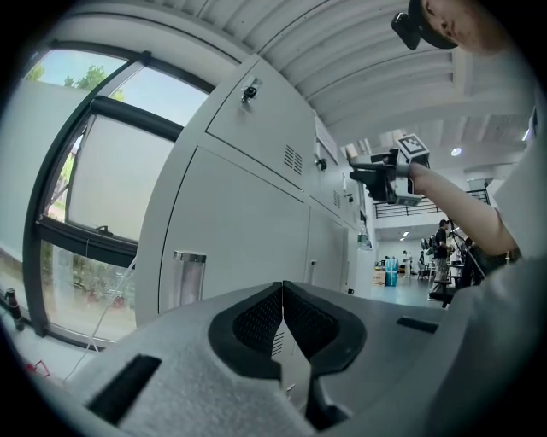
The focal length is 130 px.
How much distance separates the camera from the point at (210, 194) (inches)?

Approx. 7 in

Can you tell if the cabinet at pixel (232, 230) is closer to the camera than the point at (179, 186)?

No

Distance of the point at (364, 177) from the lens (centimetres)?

Approx. 30 cm

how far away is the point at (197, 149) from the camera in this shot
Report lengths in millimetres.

Approx. 157 mm

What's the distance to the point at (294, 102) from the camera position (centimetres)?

Approx. 36 cm

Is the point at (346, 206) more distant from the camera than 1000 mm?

No

